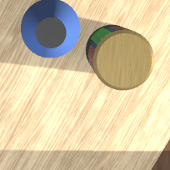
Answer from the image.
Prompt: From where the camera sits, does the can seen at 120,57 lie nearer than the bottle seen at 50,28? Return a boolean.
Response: false

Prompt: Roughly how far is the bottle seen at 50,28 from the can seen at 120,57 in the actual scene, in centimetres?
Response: 13.2 cm

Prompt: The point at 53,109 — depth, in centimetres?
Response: 63.7 cm

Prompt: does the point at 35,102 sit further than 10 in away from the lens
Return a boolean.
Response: true

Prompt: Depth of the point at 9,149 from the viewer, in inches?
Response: 25.3 in

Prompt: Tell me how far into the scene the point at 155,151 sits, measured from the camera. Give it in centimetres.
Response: 66.3 cm

